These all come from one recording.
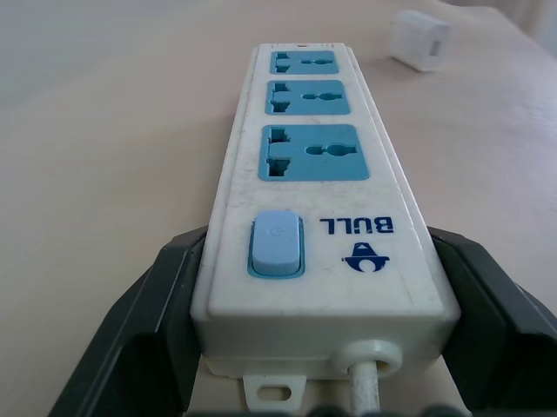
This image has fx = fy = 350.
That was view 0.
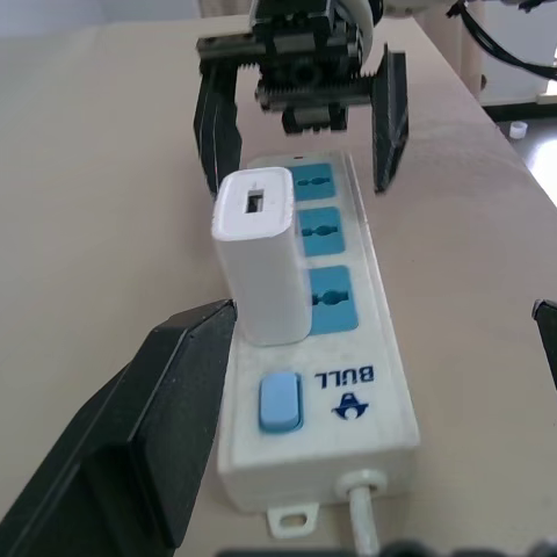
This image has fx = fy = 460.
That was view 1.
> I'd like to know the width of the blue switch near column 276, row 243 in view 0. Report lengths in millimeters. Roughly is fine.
The span of the blue switch near column 276, row 243 in view 0 from edge to edge is 12 millimetres.
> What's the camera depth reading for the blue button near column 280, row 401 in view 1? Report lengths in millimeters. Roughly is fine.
The photo places the blue button near column 280, row 401 in view 1 at a depth of 136 millimetres.
